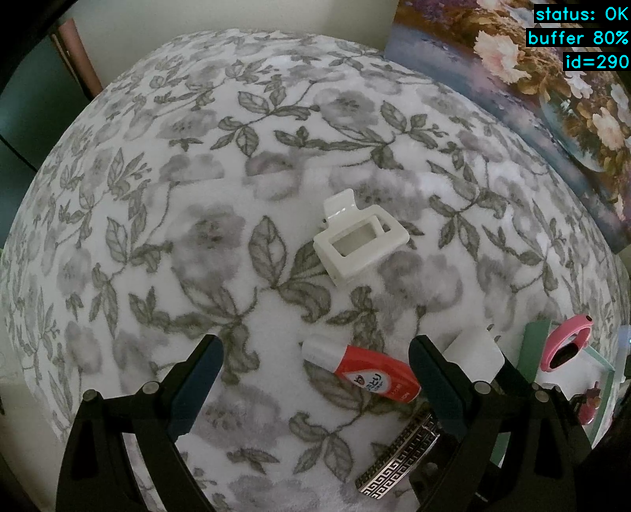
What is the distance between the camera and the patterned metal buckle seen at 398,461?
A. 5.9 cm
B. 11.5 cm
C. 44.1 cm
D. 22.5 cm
B.
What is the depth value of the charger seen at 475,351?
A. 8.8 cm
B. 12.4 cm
B.
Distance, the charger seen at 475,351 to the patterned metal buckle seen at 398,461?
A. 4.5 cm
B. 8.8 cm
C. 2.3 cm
B.
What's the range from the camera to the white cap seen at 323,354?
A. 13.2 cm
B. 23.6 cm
A.
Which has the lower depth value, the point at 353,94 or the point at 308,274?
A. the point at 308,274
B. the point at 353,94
A.
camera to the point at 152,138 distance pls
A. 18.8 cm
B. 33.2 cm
A.
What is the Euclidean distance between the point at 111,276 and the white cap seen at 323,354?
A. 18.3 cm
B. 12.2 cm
A.
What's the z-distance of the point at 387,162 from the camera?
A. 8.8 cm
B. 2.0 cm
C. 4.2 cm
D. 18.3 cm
D.
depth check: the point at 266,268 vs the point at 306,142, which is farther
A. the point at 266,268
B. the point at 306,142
B.
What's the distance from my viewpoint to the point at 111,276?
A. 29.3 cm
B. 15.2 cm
B.
